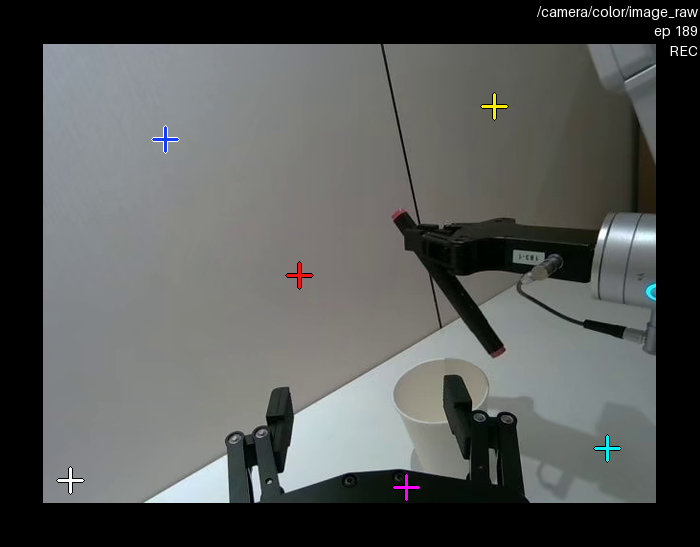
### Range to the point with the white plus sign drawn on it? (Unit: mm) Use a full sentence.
The range from the camera to the point with the white plus sign drawn on it is 409 millimetres.

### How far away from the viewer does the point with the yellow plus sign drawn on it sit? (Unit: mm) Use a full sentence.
The depth of the point with the yellow plus sign drawn on it is 596 millimetres.

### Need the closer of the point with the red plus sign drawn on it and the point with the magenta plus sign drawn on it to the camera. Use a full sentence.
Out of the point with the red plus sign drawn on it and the point with the magenta plus sign drawn on it, closest to the camera is the point with the magenta plus sign drawn on it.

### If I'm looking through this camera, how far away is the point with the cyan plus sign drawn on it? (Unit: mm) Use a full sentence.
The scene depth at the point with the cyan plus sign drawn on it is 370 millimetres.

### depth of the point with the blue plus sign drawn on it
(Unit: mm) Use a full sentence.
The point with the blue plus sign drawn on it is at a depth of 394 millimetres.

